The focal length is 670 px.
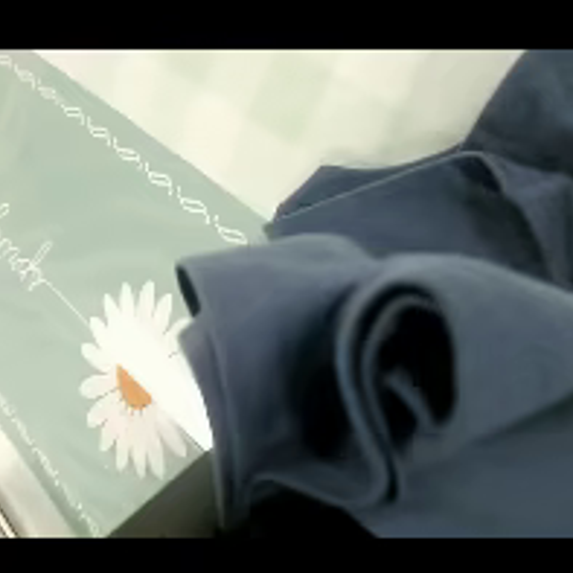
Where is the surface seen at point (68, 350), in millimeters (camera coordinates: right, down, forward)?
(-160, 47, 477)

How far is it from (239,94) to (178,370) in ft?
0.546

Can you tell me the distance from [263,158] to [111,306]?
15.6 centimetres

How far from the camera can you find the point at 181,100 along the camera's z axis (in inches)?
16.04

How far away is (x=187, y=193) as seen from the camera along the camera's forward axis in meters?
0.403

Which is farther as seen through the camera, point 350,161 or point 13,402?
point 13,402

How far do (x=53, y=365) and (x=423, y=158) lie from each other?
12.51 inches

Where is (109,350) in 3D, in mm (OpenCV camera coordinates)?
(-122, 44, 448)

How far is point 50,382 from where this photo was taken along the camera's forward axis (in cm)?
49.1

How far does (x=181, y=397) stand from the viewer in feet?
1.330

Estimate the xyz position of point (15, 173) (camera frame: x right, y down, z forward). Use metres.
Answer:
(-0.216, -0.091, 0.523)

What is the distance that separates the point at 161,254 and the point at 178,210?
3.0cm

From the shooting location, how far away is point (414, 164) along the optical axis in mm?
314

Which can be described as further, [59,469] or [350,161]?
[59,469]

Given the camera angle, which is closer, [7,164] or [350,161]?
[350,161]

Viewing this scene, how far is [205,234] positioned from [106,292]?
0.331 ft

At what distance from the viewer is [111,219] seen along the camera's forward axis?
447 mm

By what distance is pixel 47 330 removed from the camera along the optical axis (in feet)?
1.618

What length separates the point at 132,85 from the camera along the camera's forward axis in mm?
436

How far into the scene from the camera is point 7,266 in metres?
0.530

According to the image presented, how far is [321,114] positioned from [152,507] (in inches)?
9.79
